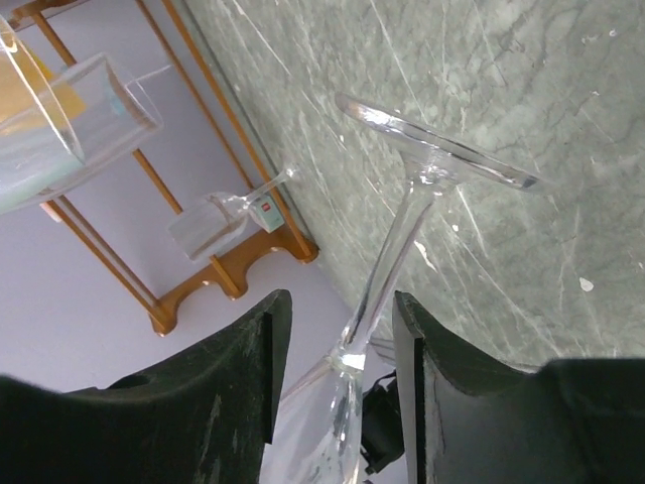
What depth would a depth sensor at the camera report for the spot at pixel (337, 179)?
around 480 millimeters
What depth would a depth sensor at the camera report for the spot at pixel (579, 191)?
around 196 millimeters
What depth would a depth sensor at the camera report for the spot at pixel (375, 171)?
around 381 millimeters
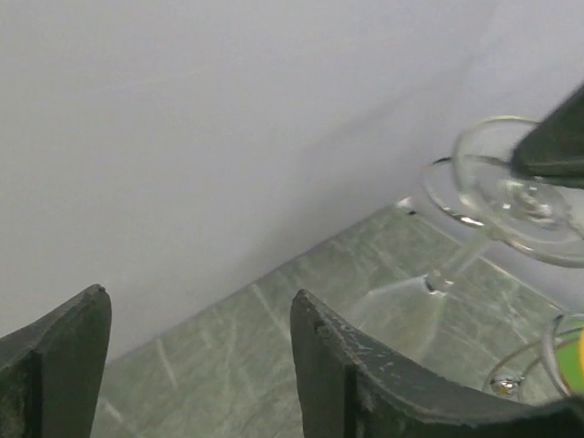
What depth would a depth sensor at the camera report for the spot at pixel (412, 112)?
around 708 millimeters
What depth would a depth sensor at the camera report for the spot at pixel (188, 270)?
around 517 millimeters
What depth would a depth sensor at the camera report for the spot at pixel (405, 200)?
around 862 millimeters
